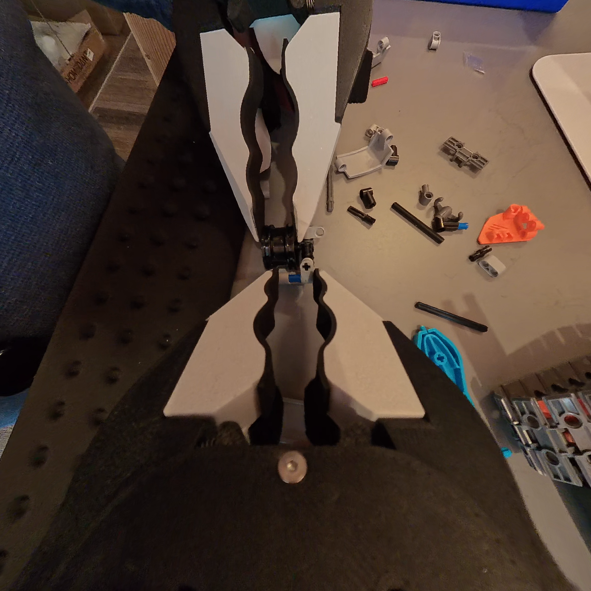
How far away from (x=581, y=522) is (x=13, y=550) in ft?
0.941

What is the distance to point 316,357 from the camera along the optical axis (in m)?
0.162

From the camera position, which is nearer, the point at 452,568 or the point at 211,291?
the point at 452,568

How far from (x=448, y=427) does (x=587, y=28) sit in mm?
466

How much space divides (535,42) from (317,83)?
32.1 centimetres

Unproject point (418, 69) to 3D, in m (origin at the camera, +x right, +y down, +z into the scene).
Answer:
(0.122, -0.224, 0.246)

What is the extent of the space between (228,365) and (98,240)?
153 mm

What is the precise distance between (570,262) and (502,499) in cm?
22.0

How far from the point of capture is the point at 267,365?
2.98 inches

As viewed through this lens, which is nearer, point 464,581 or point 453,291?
point 464,581

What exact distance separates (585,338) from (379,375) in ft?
0.635

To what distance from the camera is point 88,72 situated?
1657 millimetres

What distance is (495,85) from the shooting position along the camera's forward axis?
9.40 inches

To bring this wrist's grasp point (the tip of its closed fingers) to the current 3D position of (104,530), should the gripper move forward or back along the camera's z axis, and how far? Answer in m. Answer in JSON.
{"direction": "back", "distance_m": 0.111}

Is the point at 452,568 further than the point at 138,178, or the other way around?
the point at 138,178

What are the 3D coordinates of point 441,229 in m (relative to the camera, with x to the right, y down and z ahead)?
(0.111, -0.050, 0.187)

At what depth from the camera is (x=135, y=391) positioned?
68mm

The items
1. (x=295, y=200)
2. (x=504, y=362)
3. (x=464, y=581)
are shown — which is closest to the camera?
(x=464, y=581)

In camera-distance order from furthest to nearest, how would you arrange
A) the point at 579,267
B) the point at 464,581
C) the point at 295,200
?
the point at 579,267 > the point at 295,200 > the point at 464,581

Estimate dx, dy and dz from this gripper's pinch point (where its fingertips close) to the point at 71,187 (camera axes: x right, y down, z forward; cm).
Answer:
(-14.0, -5.3, 0.3)

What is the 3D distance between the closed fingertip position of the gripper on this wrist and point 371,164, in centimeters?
12.7

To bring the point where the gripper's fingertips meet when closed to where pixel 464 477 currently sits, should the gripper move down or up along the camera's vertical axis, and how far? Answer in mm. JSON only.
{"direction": "down", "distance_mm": 53}

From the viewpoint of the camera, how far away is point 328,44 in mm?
112

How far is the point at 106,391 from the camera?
13.5 cm

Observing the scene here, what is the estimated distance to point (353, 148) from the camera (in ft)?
0.706

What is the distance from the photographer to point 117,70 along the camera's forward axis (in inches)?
68.00

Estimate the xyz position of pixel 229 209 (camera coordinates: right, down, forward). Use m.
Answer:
(-0.046, -0.061, 0.174)
